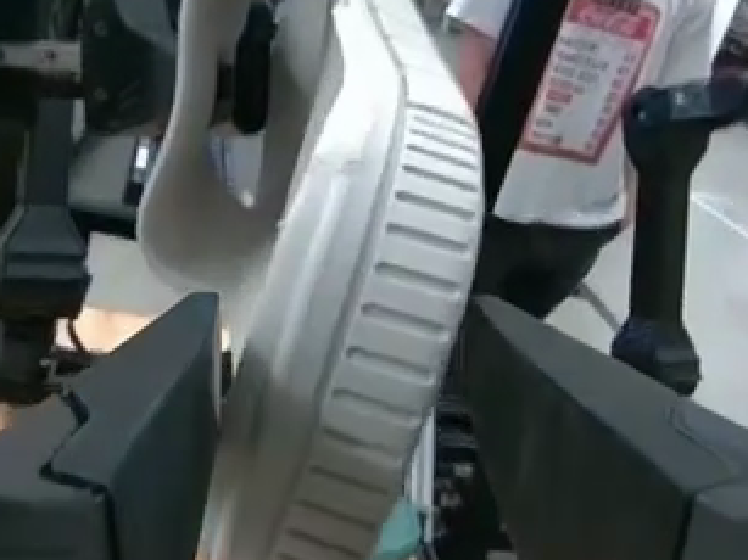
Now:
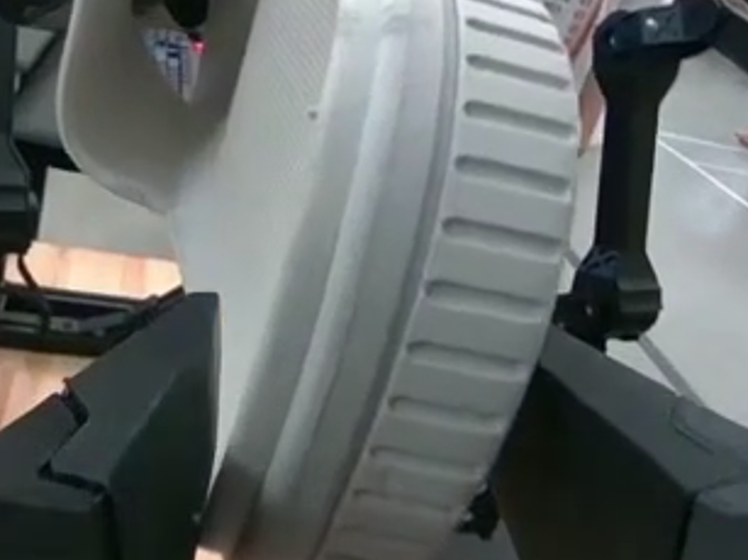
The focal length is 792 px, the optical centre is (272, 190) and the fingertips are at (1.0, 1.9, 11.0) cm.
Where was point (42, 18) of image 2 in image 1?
[125, 129]
